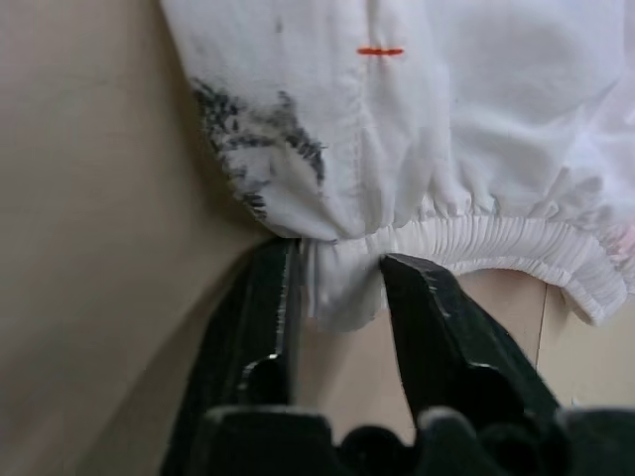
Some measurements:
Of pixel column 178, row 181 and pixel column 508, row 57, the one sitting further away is pixel column 508, row 57.
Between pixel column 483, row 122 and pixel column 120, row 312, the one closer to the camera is pixel column 120, row 312.
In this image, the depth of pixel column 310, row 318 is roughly 0.107 metres.
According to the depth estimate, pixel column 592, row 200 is 0.134 metres from the camera.
